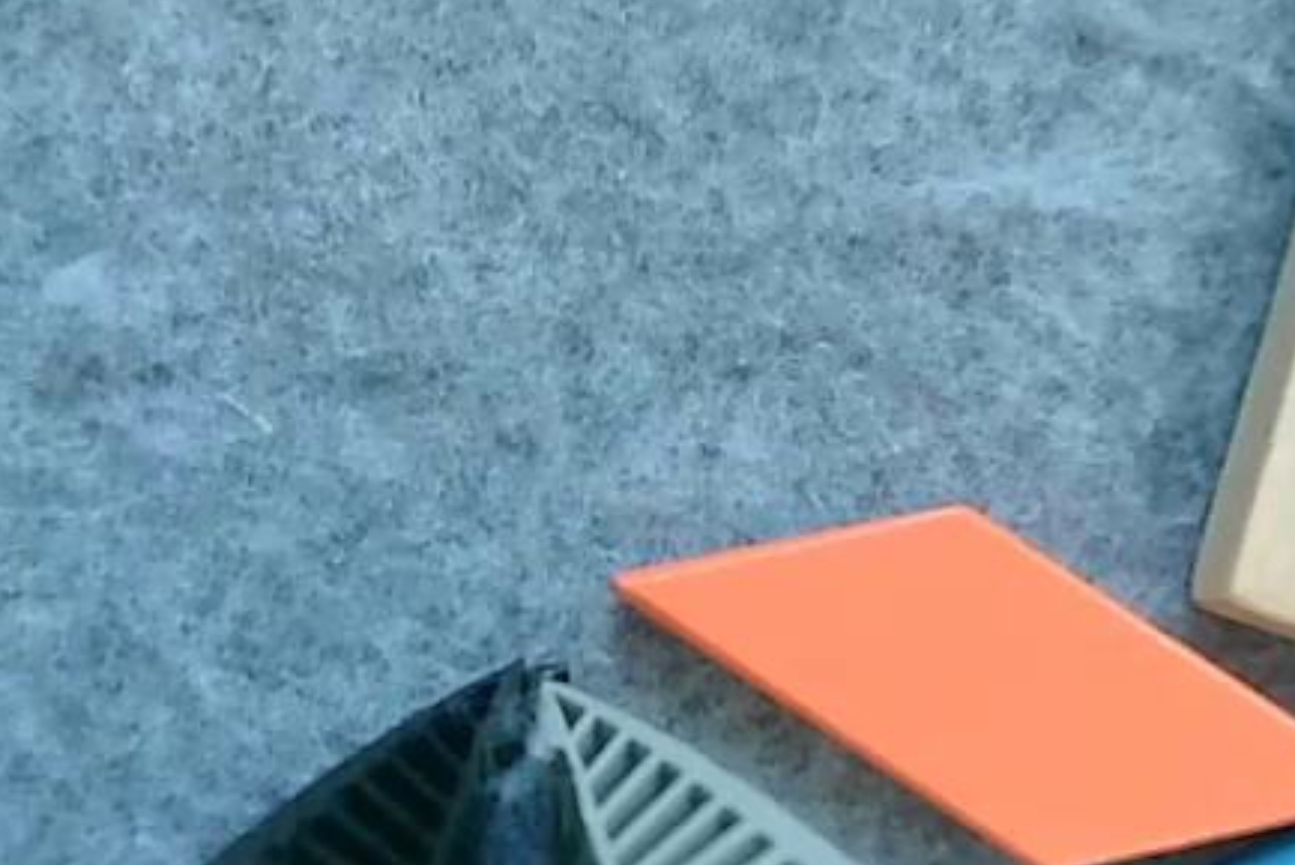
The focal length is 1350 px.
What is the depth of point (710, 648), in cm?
12.4
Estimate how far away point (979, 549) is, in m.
0.125
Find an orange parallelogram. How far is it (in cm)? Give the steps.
Pixel: (949, 653)
Opposite edges: (933, 799), (1076, 578)
Apparent size = √((1076 − 933)² + (799 − 578)²) = 263 px
True size ≈ 2.4 cm
Distance = focal length × true size ÷ apparent size = 1350 × 2.4 ÷ 263 = 12.3 cm
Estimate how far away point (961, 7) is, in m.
0.138
